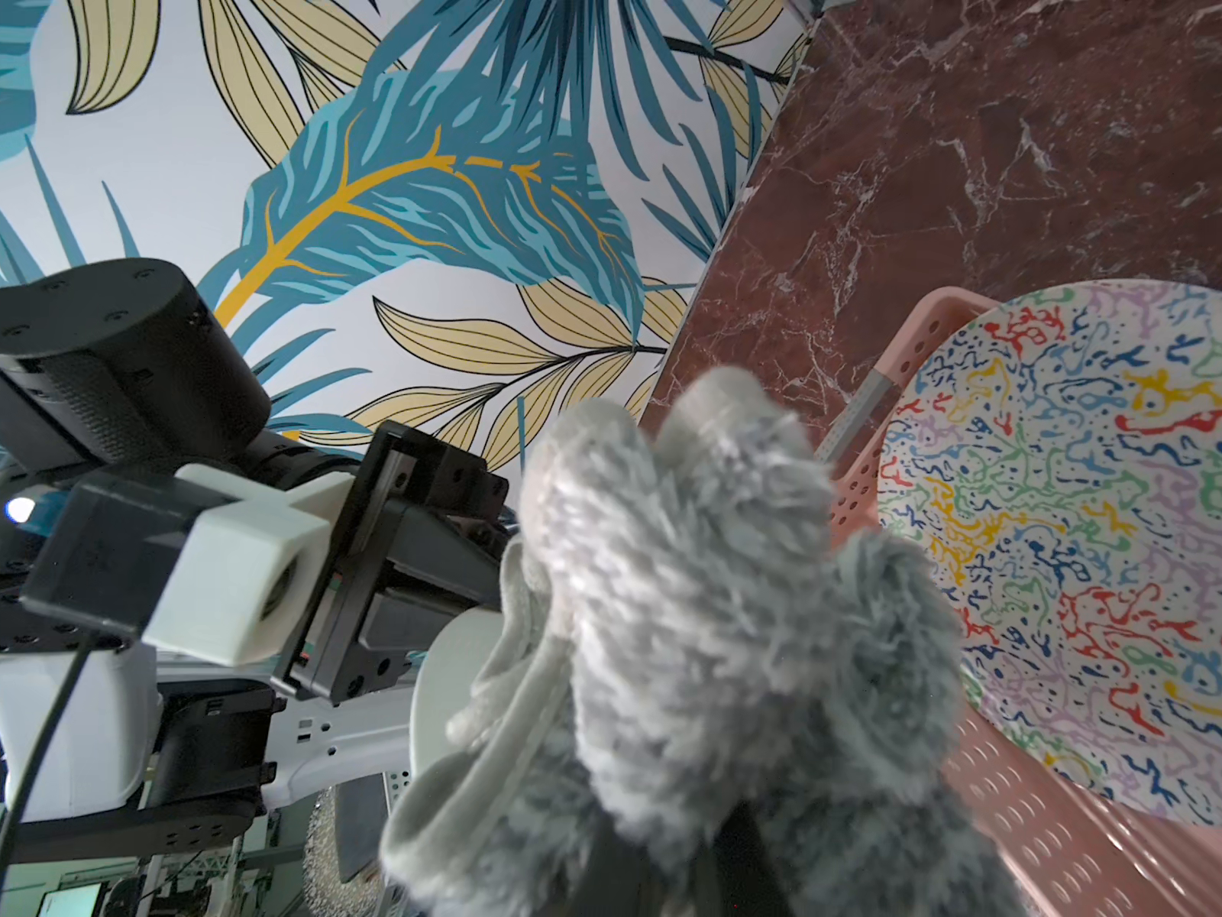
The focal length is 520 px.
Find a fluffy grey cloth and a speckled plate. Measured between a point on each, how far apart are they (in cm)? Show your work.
Fluffy grey cloth: at (687, 724), depth ≈ 6.4 cm
Speckled plate: at (1151, 469), depth ≈ 24.8 cm
Offset in the image plane ≈ 23.1 cm
Depth offset = 24.8 - 6.4 = 18.4 cm
Straight-line distance = √(offset in the image plane² + depth offset²) = √(23.1² + 18.4²) = 29.5 cm
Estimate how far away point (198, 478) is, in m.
0.131
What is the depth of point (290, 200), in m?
0.497
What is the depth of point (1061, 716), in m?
0.298
